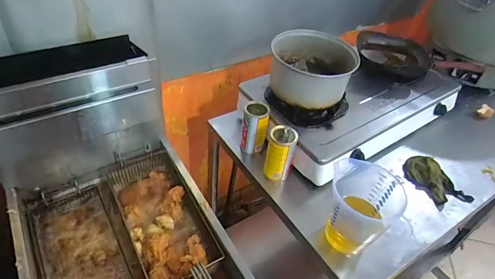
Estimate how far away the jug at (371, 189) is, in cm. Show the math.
Endpoints: (348, 157), (348, 255)
Real span ≈ 22.4 cm
Span in pixels = 255 − 157 = 98 px
Focal length ≈ 340 px
Distance from the camera = focal length × real span ÷ span in pixels = 340 × 22.4 ÷ 98 = 77.7 cm
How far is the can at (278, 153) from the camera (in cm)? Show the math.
Endpoints: (286, 125), (274, 181)
Real span ≈ 15.2 cm
Span in pixels = √((286 − 274)² + (181 − 125)²) = 57 px
Distance from the camera = focal length × real span ÷ span in pixels = 340 × 15.2 ÷ 57 = 90.7 cm
